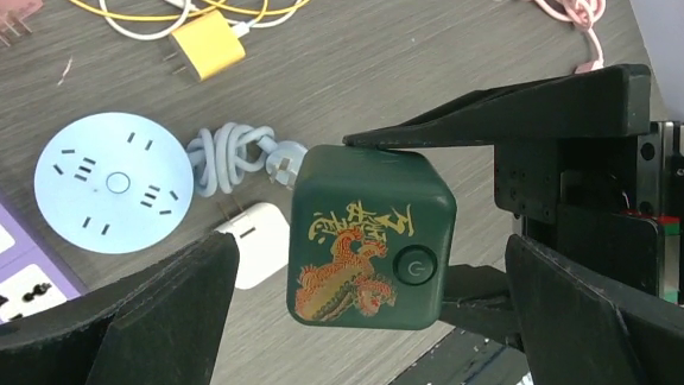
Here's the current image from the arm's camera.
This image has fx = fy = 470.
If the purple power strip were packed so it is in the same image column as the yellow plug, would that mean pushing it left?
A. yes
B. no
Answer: B. no
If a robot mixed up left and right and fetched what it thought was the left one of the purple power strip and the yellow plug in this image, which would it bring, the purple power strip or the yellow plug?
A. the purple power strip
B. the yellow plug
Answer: B. the yellow plug
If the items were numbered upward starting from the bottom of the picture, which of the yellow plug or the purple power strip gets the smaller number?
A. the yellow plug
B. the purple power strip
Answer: B. the purple power strip
